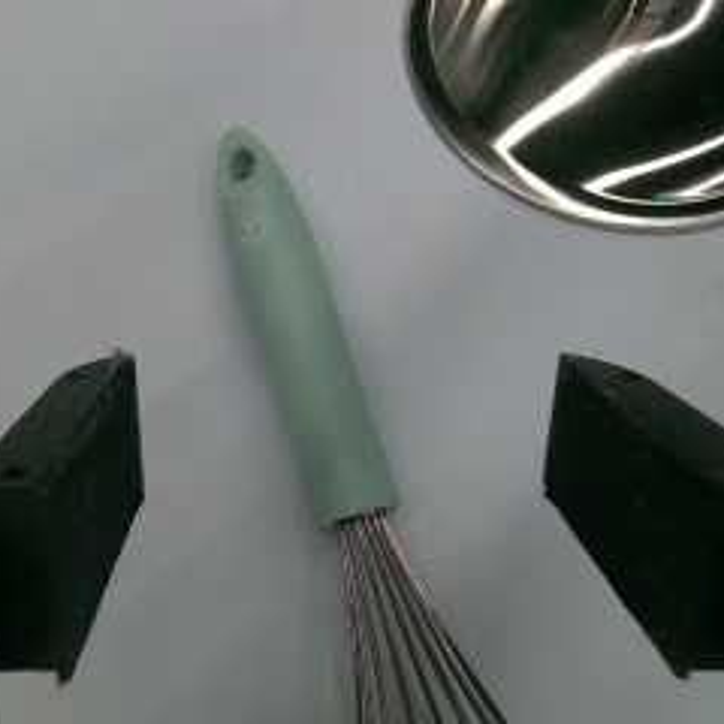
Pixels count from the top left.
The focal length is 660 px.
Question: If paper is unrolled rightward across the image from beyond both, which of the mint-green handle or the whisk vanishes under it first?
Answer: the mint-green handle

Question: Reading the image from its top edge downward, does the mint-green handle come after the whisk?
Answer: no

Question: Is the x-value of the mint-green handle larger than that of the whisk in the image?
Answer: no

